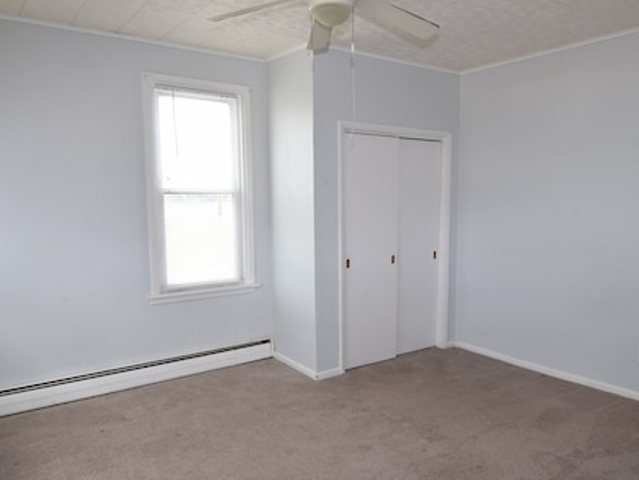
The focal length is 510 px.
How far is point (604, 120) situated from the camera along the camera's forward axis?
3.53m

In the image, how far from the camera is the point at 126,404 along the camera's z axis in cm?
355

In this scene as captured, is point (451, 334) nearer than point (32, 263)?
No

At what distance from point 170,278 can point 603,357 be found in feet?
10.9

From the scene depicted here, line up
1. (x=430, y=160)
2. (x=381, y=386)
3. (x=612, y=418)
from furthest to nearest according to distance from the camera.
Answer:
(x=430, y=160) → (x=381, y=386) → (x=612, y=418)

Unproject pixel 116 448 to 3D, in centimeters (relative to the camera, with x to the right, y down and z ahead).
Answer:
(-117, 120, 294)

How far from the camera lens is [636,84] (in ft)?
11.0

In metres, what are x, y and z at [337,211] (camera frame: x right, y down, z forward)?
(0.15, -0.22, 4.00)

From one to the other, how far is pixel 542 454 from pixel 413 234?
7.22 ft

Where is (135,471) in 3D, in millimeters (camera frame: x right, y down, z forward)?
(-971, 1230, 2704)

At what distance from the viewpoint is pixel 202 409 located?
345cm

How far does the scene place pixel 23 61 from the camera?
3.37m

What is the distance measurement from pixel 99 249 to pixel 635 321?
3802 mm

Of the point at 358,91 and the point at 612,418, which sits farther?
the point at 358,91

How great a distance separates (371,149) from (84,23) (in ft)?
7.18

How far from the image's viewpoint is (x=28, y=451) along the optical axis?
115 inches

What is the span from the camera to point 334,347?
4.05 metres

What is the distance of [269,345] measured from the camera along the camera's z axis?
4463 millimetres

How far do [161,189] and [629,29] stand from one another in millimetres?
3444

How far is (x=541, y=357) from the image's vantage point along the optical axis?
4038 mm

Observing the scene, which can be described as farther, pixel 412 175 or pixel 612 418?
pixel 412 175

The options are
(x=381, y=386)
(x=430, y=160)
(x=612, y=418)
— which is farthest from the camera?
(x=430, y=160)

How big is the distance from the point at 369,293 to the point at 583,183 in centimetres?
186
